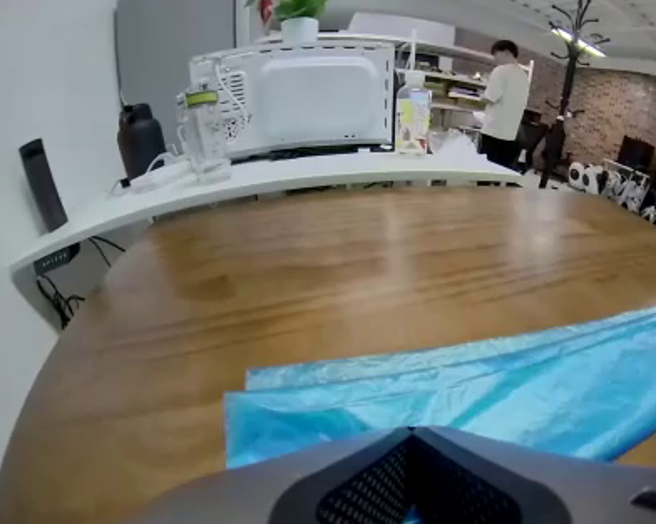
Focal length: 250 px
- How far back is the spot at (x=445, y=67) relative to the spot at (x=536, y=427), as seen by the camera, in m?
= 2.725
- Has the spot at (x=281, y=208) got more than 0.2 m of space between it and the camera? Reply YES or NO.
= YES
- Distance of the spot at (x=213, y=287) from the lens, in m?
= 0.225
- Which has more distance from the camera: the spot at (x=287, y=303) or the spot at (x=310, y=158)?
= spot at (x=310, y=158)
